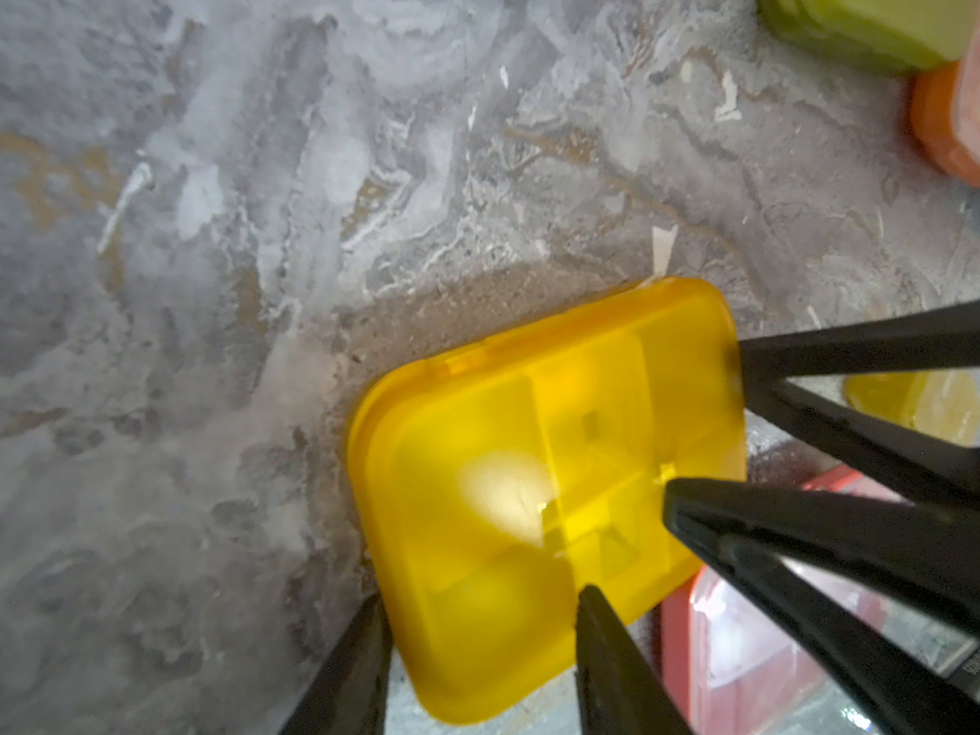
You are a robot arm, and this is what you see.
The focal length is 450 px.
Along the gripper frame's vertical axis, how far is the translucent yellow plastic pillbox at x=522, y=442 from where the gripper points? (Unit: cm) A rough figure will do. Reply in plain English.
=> 3 cm up in the wrist view.
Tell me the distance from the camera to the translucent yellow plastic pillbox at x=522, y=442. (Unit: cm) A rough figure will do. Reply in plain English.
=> 9 cm.
